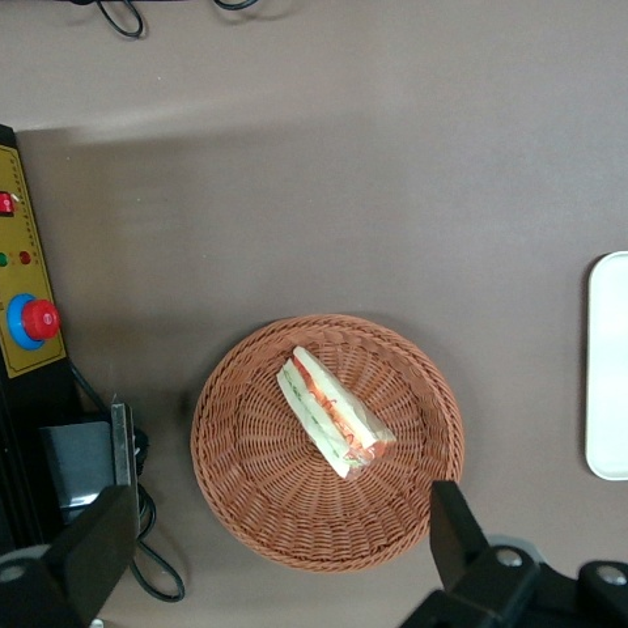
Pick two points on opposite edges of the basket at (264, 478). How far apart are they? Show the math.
Physical size ≈ 28.9 cm
Edges: (258, 551), (393, 333)
Apparent size = √((393 − 258)² + (551 − 333)²) = 256 px
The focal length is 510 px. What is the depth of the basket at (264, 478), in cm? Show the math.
Distance from the camera = focal length × physical size / apparent size = 510 × 28.9 / 256 = 57.6 cm
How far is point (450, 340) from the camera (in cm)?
57.7
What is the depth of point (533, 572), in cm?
10.0
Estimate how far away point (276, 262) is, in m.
0.567
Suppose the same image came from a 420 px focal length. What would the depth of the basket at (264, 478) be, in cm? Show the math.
Distance from the camera = focal length × physical size / apparent size = 420 × 28.9 / 256 = 47.4 cm
